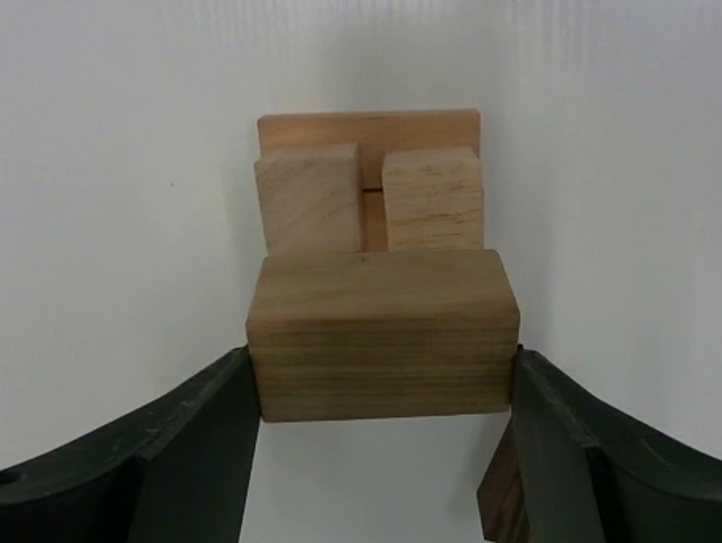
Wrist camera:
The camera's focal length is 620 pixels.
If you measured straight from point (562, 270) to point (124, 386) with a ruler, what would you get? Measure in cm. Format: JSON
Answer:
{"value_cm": 18.5}
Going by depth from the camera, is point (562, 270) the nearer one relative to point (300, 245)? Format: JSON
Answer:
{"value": false}
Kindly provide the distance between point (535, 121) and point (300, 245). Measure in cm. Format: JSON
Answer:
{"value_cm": 9.5}
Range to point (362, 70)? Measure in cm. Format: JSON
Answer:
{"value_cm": 21.5}
